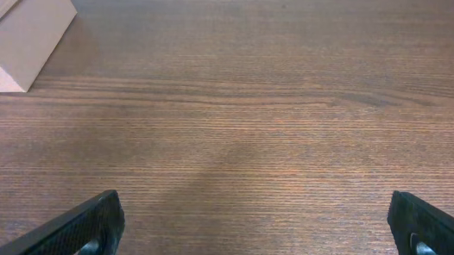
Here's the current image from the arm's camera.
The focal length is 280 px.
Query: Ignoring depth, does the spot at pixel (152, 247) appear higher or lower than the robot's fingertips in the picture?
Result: lower
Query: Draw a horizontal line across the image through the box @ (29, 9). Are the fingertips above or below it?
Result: below
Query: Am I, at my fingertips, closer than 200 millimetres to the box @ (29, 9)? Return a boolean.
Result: false
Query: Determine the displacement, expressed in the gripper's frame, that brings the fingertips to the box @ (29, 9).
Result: 225 millimetres to the left, then 42 millimetres up, then 211 millimetres forward
